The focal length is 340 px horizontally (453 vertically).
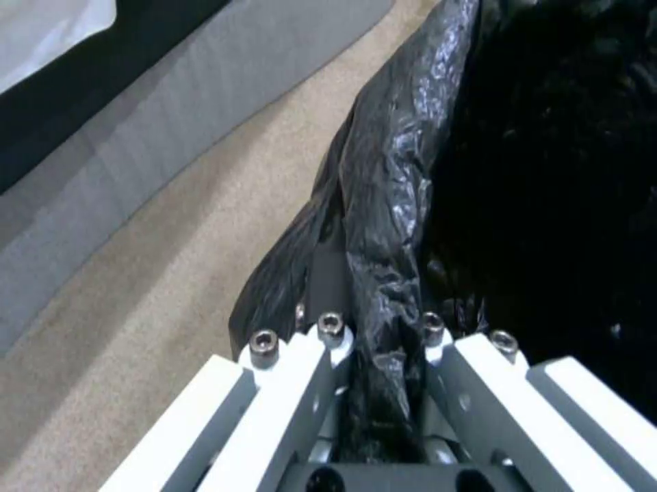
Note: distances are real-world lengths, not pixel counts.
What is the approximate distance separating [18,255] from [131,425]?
0.684 feet

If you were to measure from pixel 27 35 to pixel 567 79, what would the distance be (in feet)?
1.213

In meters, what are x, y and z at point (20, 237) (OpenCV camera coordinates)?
(-0.371, -0.006, 0.394)

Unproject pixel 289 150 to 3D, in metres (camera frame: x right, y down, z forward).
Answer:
(-0.075, -0.133, 0.635)

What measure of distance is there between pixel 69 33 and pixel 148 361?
0.998ft

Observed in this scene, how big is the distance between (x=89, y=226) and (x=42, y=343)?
131 mm

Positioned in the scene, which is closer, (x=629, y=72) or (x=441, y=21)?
(x=441, y=21)

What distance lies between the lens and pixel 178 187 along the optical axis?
57.1cm

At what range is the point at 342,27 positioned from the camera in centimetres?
74.1

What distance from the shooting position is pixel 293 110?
0.684m

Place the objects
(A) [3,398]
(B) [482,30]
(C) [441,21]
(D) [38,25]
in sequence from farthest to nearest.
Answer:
(A) [3,398]
(D) [38,25]
(B) [482,30]
(C) [441,21]

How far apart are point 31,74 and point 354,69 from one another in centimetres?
60.8

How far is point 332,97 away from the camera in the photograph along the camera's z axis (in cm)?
71.2

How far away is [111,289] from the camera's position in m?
0.484

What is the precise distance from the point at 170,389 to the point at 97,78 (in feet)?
0.958

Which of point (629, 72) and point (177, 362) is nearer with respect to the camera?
point (629, 72)

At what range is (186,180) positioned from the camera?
579mm

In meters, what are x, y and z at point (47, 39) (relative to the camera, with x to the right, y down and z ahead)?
(-0.230, -0.125, 0.269)

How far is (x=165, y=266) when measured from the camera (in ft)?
1.665

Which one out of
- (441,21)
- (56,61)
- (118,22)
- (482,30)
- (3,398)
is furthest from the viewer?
(3,398)

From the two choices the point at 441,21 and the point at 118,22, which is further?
the point at 118,22

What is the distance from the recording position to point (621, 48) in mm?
156

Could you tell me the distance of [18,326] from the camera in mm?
435
